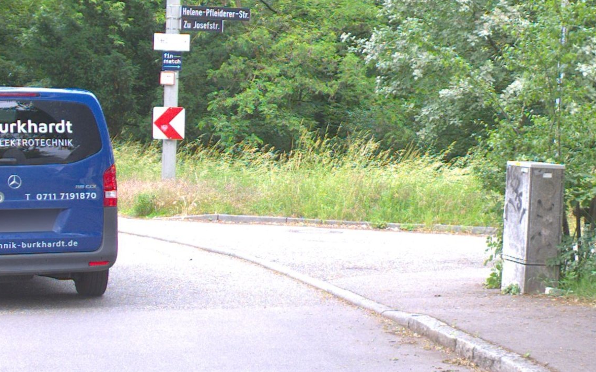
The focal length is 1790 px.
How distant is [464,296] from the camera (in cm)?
1488

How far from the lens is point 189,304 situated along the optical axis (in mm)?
15187

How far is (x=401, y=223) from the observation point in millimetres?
25744

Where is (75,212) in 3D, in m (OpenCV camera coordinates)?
(-1.81, 0.22, 14.55)

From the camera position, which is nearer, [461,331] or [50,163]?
[461,331]

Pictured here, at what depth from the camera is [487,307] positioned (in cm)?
1376

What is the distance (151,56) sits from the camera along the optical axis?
126 feet

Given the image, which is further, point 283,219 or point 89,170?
point 283,219

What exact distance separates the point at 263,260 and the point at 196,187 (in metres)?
7.78

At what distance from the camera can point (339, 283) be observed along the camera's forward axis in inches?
651

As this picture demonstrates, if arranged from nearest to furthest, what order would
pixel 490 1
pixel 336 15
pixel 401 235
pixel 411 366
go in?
1. pixel 411 366
2. pixel 401 235
3. pixel 490 1
4. pixel 336 15

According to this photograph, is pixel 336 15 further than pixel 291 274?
Yes

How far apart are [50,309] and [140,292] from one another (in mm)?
995

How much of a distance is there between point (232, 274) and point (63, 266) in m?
3.53

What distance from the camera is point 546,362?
1038 centimetres

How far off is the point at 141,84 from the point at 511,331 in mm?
25724

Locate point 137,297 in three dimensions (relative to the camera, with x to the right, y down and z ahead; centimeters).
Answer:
(-140, 96, 1559)

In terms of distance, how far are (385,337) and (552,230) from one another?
3121 mm

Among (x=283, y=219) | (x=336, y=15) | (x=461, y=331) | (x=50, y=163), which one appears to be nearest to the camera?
(x=461, y=331)

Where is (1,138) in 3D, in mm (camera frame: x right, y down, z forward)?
(-2383, -377, 14386)

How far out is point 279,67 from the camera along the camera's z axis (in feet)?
118

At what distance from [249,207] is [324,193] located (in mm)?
1169

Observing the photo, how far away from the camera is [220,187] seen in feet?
88.3
